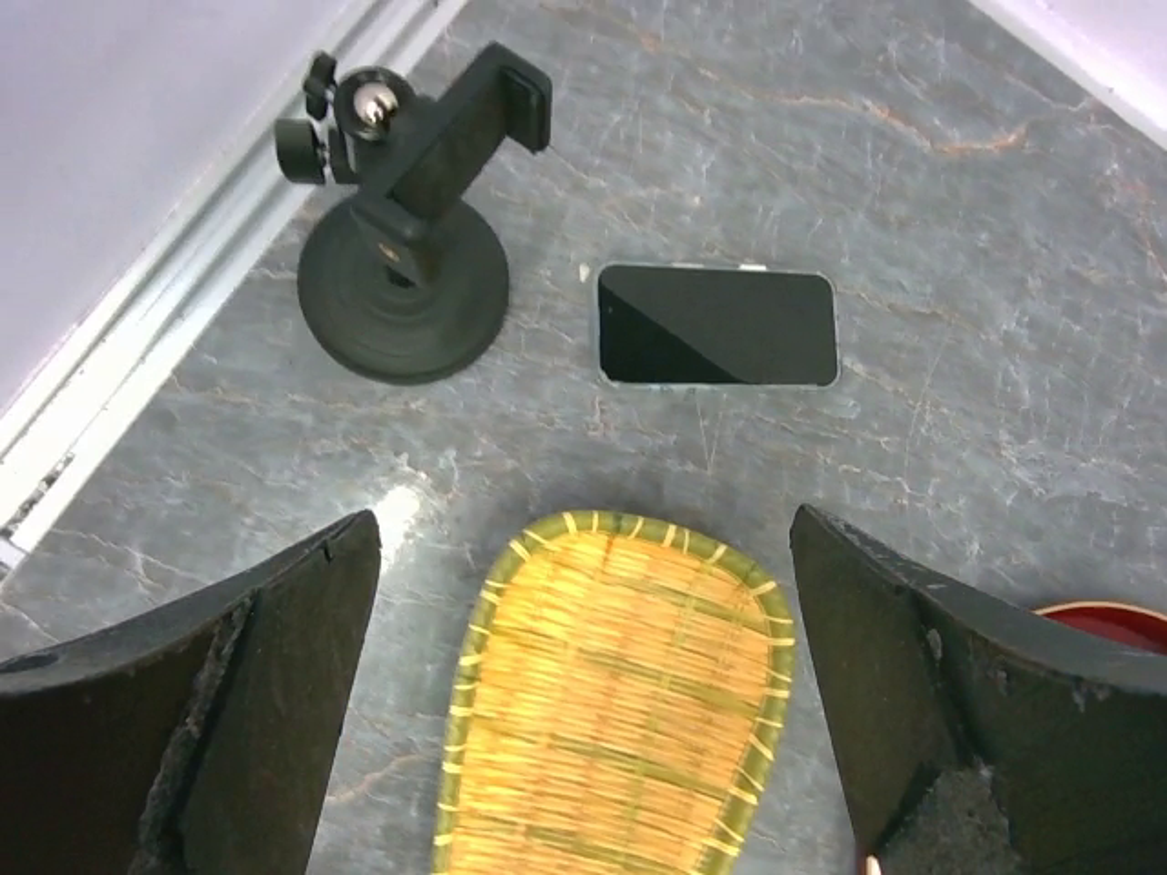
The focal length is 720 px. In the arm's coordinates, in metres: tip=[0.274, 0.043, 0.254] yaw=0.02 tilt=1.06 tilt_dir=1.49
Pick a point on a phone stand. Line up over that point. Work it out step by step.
Phone stand: pixel (420, 301)
Spot straight below the gripper: (515, 549)
Gap right in the image ≈ -0.050 m
Gap up in the image ≈ 0.130 m
Image right, in the arm's axes = (cos(yaw), sin(yaw)) = (cos(0.02), sin(0.02)) = (1.000, 0.020)
Image up, in the arm's axes = (-sin(yaw), cos(yaw)) = (-0.020, 1.000)
Move = gap right × image right + gap up × image up = -0.050 × (1.000, 0.020) + 0.130 × (-0.020, 1.000) = (-0.053, 0.129) m
Target = tip + move = (0.274, 0.043) + (-0.053, 0.129) = (0.221, 0.172) m
Distance to move = √((-0.053)² + 0.129²) = 0.139 m
Already lined up (within 0.02 m)? 0.139 ≥ 0.02, so no
